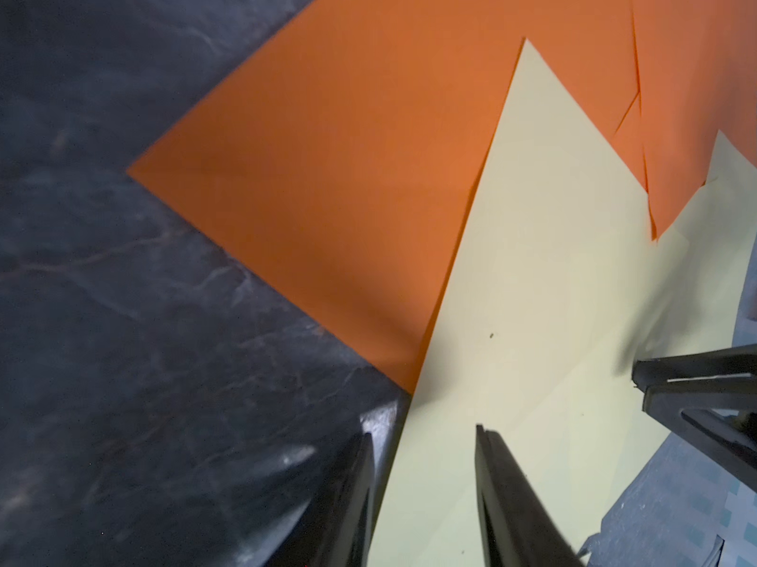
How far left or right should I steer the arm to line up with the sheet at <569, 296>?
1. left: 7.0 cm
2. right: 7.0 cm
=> 2.
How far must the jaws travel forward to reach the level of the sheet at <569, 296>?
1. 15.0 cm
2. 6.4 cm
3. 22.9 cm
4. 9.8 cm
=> 2.
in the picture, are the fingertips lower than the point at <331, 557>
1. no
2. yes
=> 1.
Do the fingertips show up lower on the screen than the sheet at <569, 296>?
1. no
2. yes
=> 2.
